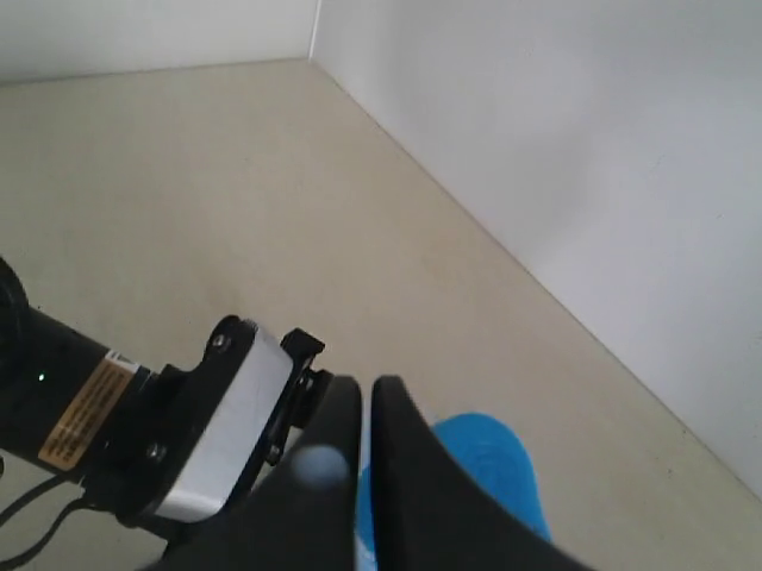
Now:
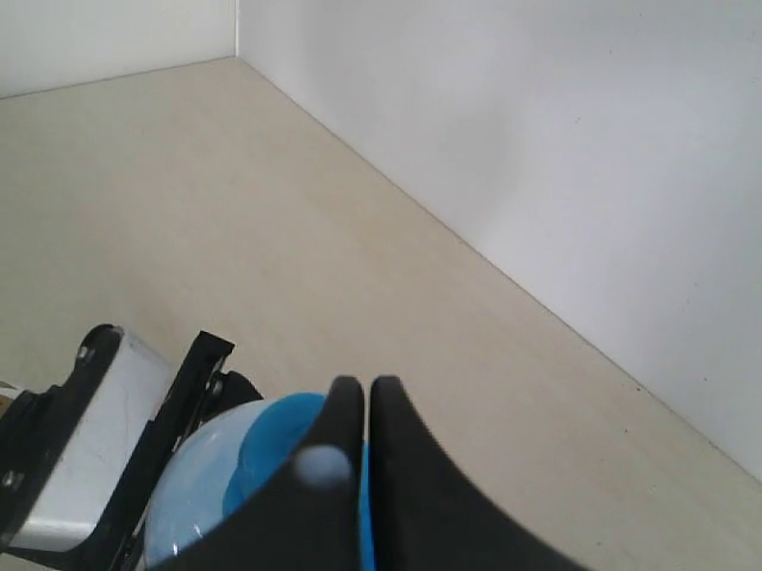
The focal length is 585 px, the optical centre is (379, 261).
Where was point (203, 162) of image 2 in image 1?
[276, 161]
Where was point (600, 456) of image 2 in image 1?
[645, 494]
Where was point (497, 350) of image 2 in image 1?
[549, 378]
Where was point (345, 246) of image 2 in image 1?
[408, 259]
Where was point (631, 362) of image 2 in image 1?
[681, 405]
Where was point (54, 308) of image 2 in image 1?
[137, 289]
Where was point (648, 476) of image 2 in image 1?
[690, 520]
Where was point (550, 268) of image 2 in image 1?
[609, 304]
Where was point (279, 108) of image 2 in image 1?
[349, 115]
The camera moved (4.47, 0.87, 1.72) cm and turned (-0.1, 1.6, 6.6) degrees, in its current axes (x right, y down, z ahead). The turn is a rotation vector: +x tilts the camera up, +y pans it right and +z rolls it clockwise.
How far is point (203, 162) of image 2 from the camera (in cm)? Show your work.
Same point in image 1: (276, 161)
Lens distortion: small
Without the rotation = (276, 161) rotated by (0.1, -1.6, -6.6) degrees = (248, 173)
Disparity in x = 248 − 203 = 45 px
Pixels from centre = 248 − 379 = -131 px
Depth = (focal length × move right − pixels from centre × move ahead) ÷ disparity = (585 × 4.47 − (-131) × 1.72) ÷ 45 = (2614.95 − (-225.32)) ÷ 45 = 2840.27 ÷ 45 = 63.1 cm
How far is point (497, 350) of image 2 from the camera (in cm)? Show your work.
Same point in image 1: (549, 378)
Lens distortion: small
Without the rotation = (549, 378) rotated by (0.1, -1.6, -6.6) degrees = (544, 357)
Disparity in x = 544 − 497 = 47 px
Pixels from centre = 544 − 379 = 165 px
Depth = (focal length × move right − pixels from centre × move ahead) ÷ disparity = (585 × 4.47 − 165 × 1.72) ÷ 47 = (2614.95 − 283.8) ÷ 47 = 2331.15 ÷ 47 = 49.6 cm
